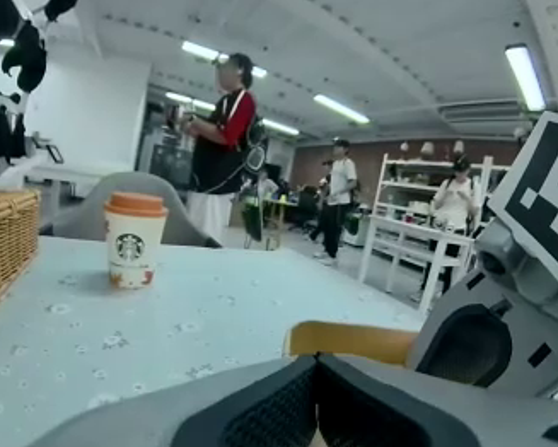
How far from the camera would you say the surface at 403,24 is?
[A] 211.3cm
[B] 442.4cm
A
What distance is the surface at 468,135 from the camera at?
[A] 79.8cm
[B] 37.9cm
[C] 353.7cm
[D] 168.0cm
C
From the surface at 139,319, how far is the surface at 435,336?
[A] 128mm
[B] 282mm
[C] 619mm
B
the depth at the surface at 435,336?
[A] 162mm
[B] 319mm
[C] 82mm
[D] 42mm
A
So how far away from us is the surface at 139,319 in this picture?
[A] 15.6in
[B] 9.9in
B
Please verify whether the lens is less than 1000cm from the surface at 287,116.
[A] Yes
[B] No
A
